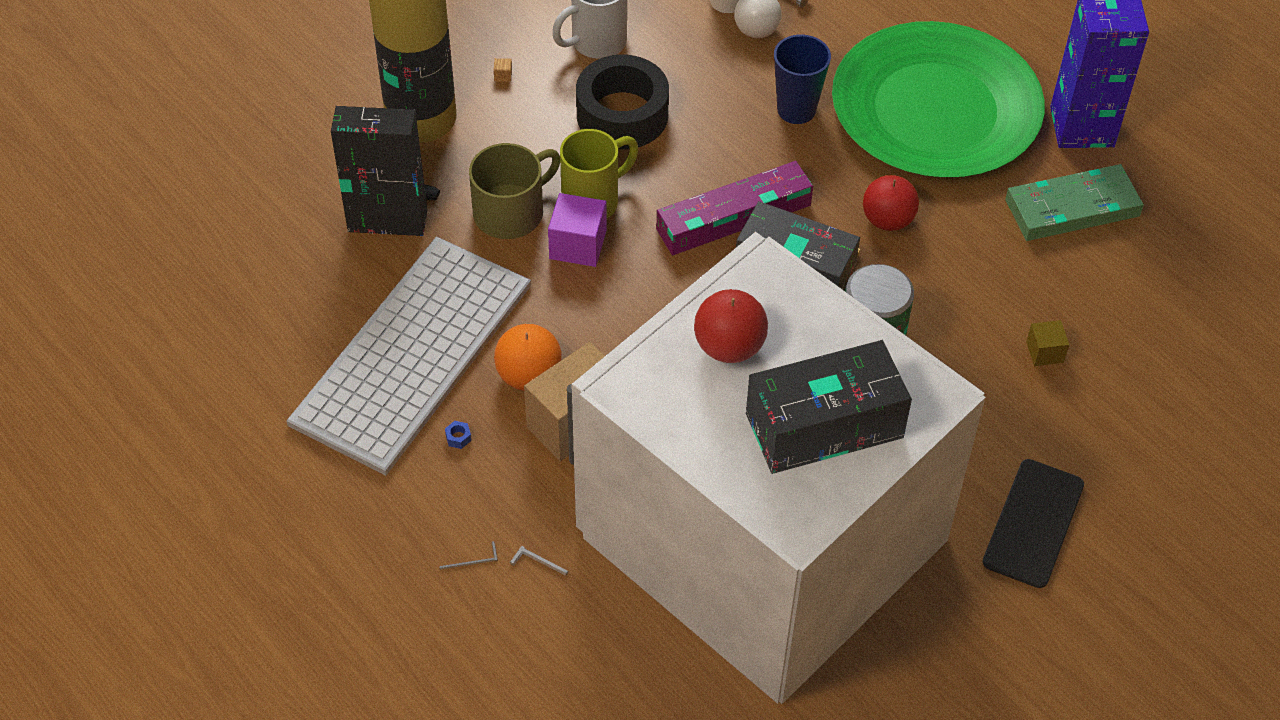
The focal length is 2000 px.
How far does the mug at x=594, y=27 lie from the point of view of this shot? Roughly 2.5 metres.
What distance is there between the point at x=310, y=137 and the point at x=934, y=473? Estimated: 0.9 metres.
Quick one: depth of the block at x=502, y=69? Its depth is about 2.5 metres.
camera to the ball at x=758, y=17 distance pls Looks like 2.5 metres.
